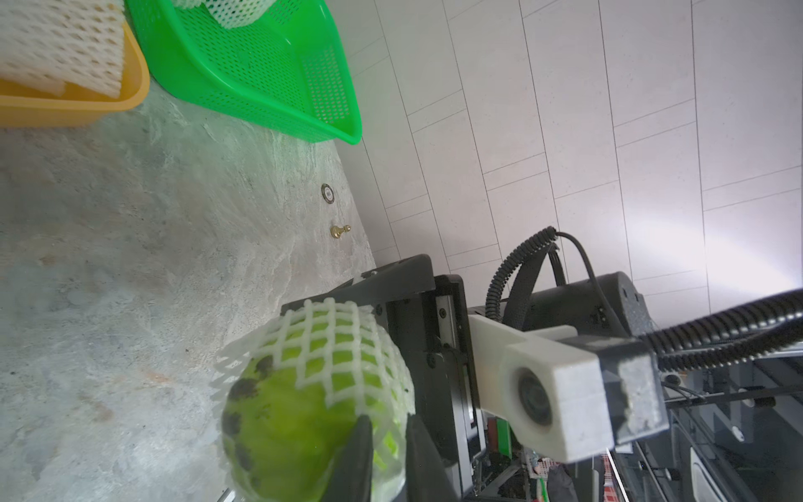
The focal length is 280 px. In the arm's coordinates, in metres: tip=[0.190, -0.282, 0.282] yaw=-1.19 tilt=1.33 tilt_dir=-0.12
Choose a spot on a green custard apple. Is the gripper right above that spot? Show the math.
Green custard apple: pixel (282, 426)
Going straight down, the gripper lands at: (56, 437)
Error right in the picture ~ -0.021 m (as if seen from straight overhead; perspective puts the point's pixel right of the landing spot)
Error up in the picture ~ -0.001 m
Picture right, in the arm's axes = (cos(yaw), sin(yaw)) = (cos(-1.19), sin(-1.19)) = (0.372, -0.928)
Picture up, in the arm's axes = (-sin(yaw), cos(yaw)) = (0.928, 0.372)
Move = error right * picture right + error up * picture up = -0.021 * (0.372, -0.928) + (-0.001) * (0.928, 0.372) = (-0.009, 0.019) m
Goal = tip + move = (0.190, -0.282) + (-0.009, 0.019) = (0.181, -0.263) m
Distance to move = sqrt((-0.009)**2 + 0.019**2) = 0.021 m
Lined up (within 0.02 m)? 0.021 >= 0.02, so no
